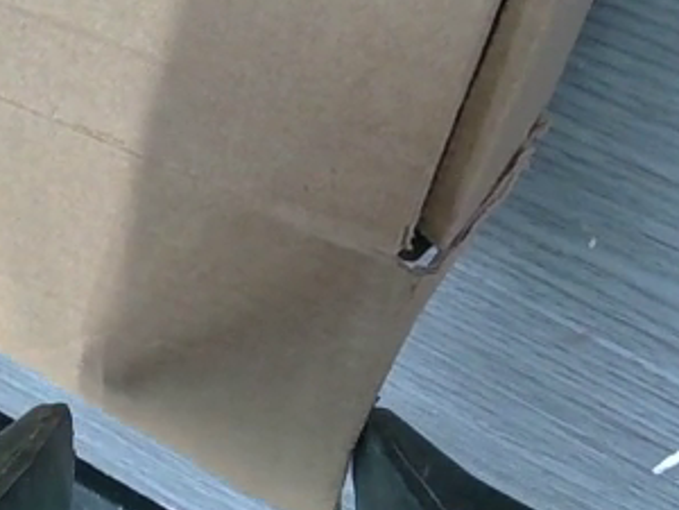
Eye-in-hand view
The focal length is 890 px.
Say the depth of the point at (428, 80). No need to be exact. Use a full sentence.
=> The distance from the camera to the point at (428, 80) is 4 inches.
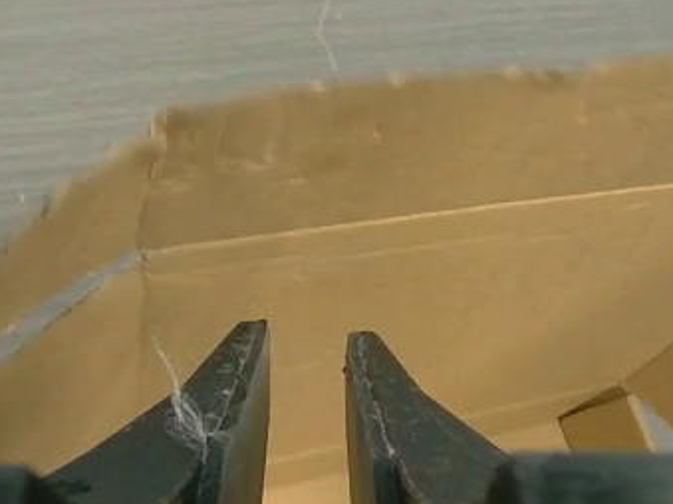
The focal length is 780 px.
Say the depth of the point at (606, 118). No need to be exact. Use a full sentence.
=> The distance from the camera to the point at (606, 118) is 7 inches.
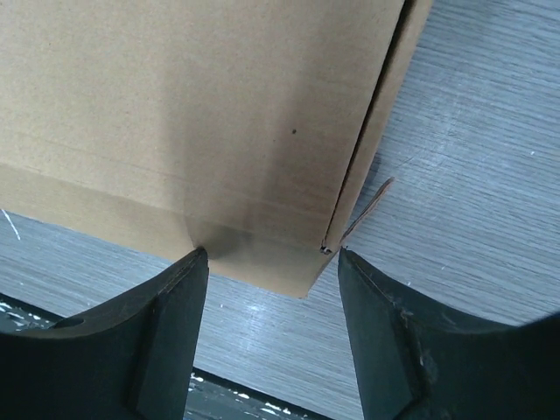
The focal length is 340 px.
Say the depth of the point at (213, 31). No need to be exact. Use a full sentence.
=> The distance from the camera to the point at (213, 31) is 4 inches.
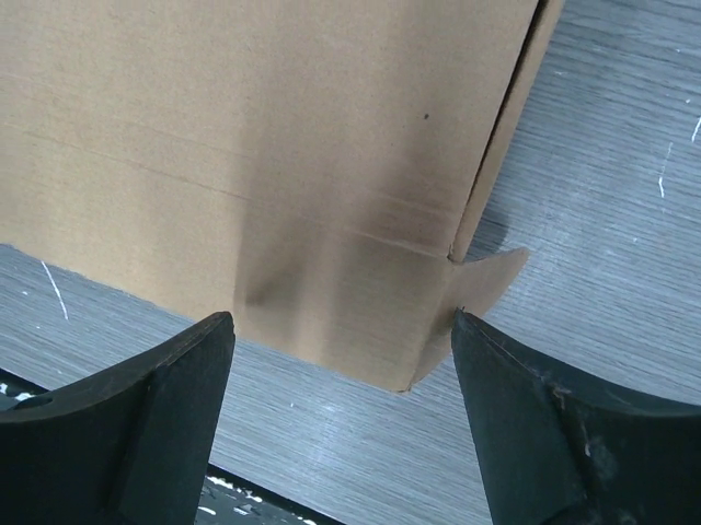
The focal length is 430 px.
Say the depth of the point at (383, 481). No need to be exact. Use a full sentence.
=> The distance from the camera to the point at (383, 481) is 10 inches.
